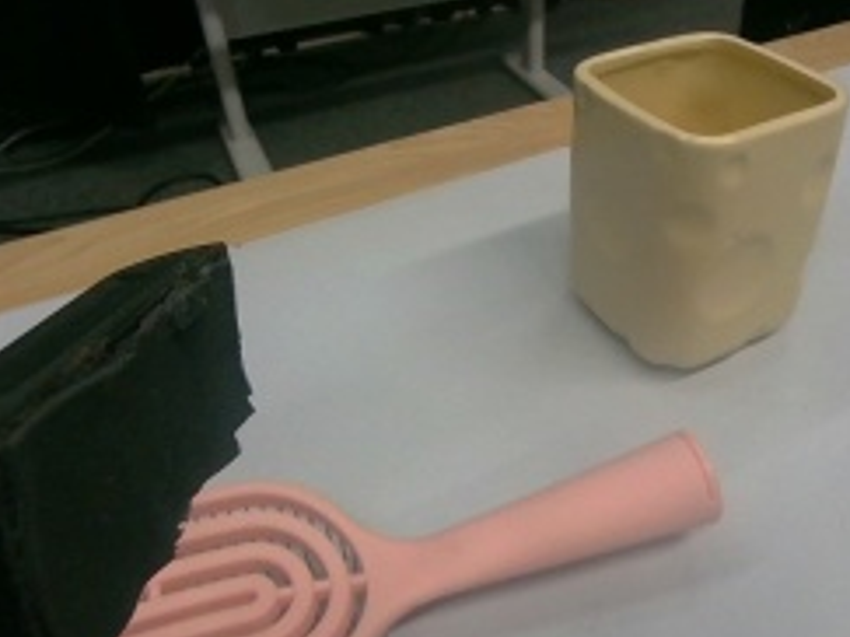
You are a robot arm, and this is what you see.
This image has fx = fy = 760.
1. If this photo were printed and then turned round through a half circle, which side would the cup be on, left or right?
Left
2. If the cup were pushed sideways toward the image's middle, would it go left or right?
Left
